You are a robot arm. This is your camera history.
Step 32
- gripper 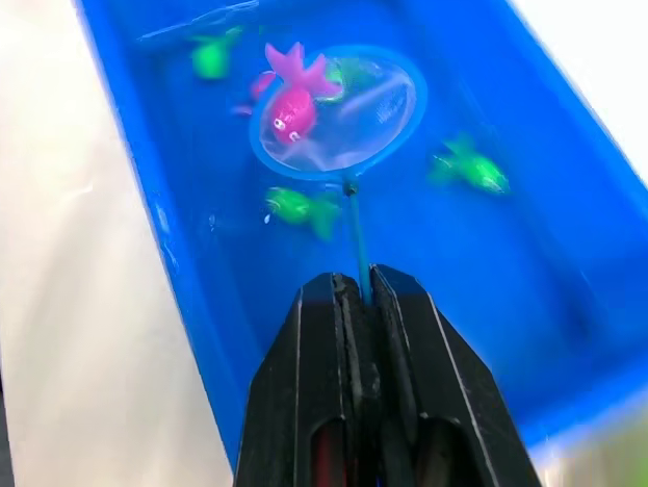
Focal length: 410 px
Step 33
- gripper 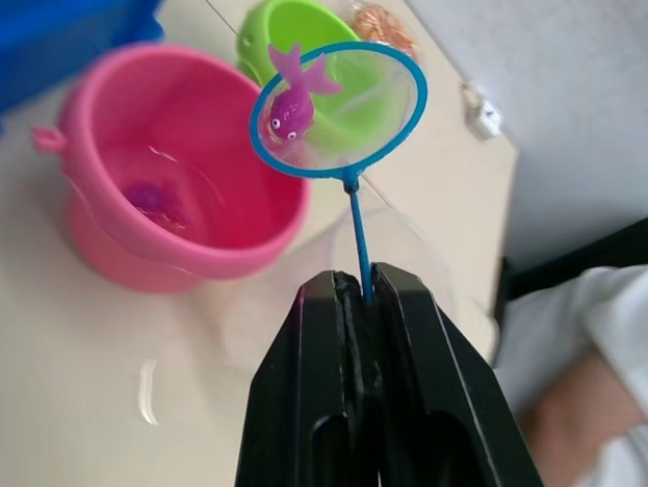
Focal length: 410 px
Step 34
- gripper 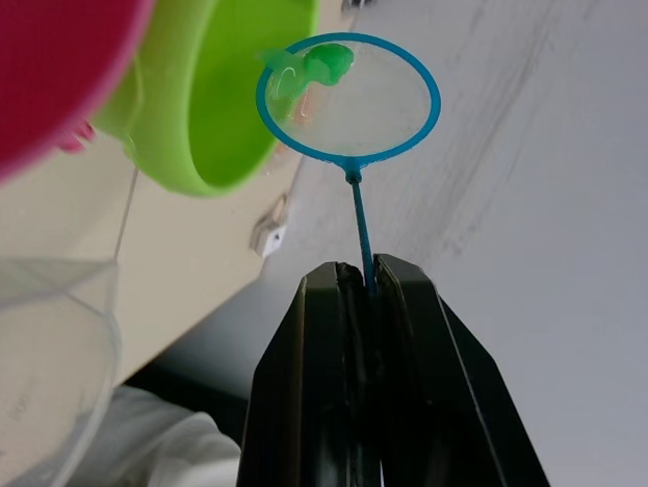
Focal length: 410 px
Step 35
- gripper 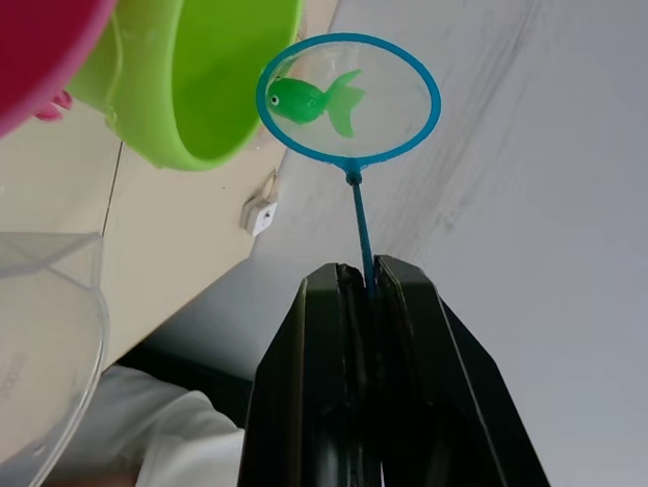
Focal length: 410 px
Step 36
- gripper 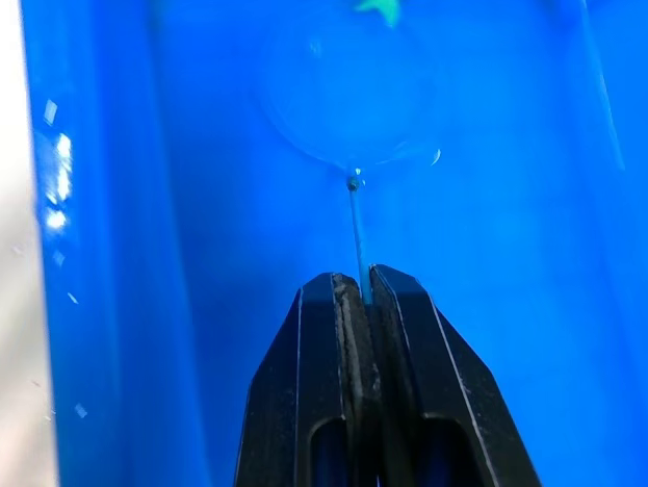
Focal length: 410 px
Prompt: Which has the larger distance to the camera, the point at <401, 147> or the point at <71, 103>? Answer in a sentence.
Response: Between the point at <401, 147> and the point at <71, 103>, the more distant from the lens is the point at <401, 147>.

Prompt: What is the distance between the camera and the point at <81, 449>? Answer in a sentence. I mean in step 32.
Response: Relative to the camera, the point at <81, 449> sits at a depth of 0.196m.

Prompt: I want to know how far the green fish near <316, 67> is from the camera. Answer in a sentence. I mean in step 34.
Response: The green fish near <316, 67> sits 0.176m from the camera.

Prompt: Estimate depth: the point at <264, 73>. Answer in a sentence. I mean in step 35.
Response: The distance between the lens and the point at <264, 73> is 0.178m.

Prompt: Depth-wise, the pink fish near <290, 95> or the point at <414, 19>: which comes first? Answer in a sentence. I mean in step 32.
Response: Of the pink fish near <290, 95> and the point at <414, 19>, the lower depth value goes to the pink fish near <290, 95>.

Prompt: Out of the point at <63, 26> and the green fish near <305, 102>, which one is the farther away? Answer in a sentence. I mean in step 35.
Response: Looking at the point at <63, 26> and the green fish near <305, 102>, the one further back is the green fish near <305, 102>.

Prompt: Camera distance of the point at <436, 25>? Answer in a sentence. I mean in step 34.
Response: The point at <436, 25> lies at roughly 0.525m from the camera.

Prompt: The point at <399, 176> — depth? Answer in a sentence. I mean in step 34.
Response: The depth of the point at <399, 176> is 0.595m.

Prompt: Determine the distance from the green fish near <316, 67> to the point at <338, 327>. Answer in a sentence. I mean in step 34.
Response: A string stretched from the green fish near <316, 67> to the point at <338, 327> would measure 0.142m.

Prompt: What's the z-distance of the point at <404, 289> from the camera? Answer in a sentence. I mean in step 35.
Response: The z-distance from the camera to the point at <404, 289> is 0.072m.

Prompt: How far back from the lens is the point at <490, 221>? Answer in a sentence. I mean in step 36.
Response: Measured from the camera, the point at <490, 221> is 0.154m away.

